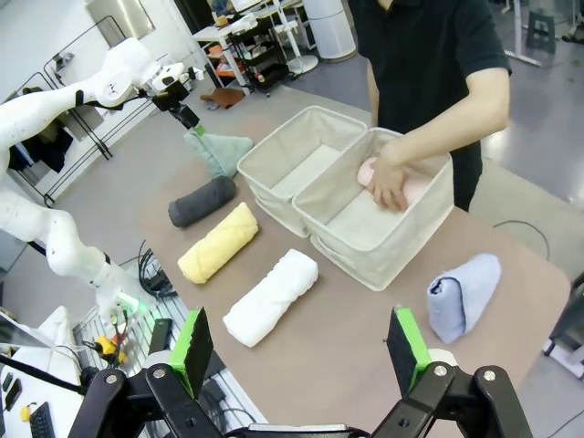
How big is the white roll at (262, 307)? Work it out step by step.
Actual size ≈ 21.3 cm
Edges: (234, 336), (311, 259)
Size in the image = √((311 - 234)² + (336 - 259)²) = 109 px
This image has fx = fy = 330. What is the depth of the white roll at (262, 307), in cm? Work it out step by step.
Distance from the camera = focal length · actual size / size in the image = 330 · 21.3 / 109 = 64.5 cm
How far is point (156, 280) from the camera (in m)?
1.031
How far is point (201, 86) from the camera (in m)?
3.960
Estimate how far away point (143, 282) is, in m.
1.036
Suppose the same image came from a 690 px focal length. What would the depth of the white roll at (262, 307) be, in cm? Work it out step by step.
Distance from the camera = focal length · actual size / size in the image = 690 · 21.3 / 109 = 134.8 cm
